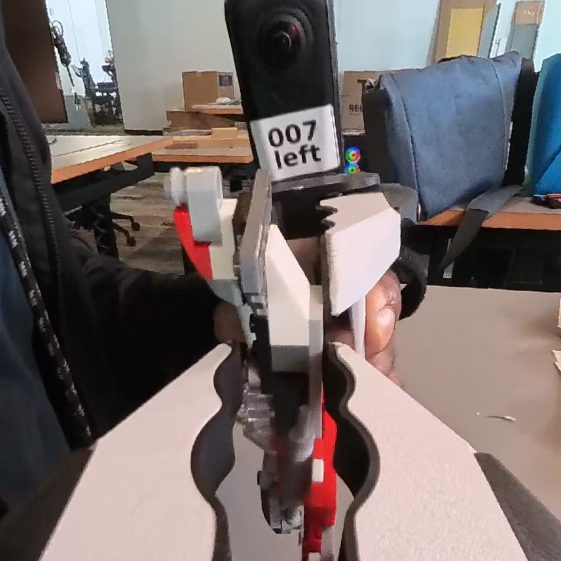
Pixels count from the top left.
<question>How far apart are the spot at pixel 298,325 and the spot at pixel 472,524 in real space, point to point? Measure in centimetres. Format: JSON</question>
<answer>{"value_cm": 6}</answer>
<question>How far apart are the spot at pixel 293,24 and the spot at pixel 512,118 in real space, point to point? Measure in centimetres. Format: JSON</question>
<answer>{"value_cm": 120}</answer>
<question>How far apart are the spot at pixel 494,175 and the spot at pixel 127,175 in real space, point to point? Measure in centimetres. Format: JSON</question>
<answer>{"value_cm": 144}</answer>
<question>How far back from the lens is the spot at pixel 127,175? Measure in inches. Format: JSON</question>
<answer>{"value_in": 86}</answer>
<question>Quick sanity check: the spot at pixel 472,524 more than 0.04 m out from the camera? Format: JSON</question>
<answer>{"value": true}</answer>
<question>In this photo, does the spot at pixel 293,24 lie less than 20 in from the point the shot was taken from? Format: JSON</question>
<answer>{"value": true}</answer>
